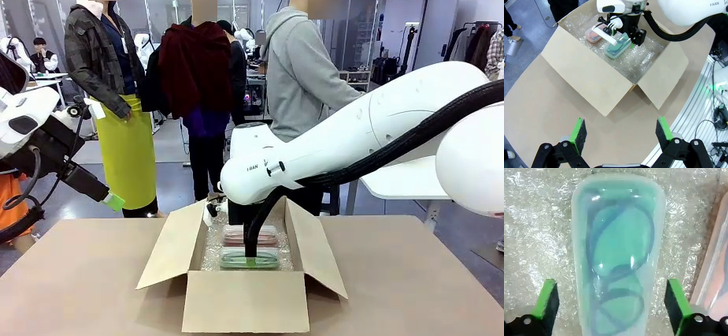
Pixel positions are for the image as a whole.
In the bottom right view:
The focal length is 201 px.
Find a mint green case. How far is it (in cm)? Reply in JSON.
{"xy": [618, 258], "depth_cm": 13.7}
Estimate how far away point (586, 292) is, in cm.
15.0
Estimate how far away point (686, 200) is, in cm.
14.1
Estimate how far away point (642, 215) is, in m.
0.13
